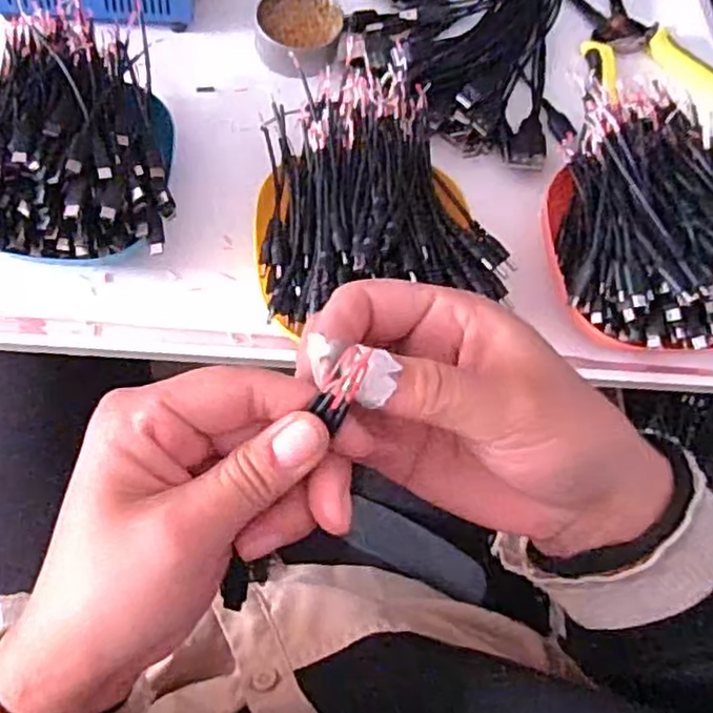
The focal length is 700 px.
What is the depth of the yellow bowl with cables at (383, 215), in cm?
44.1
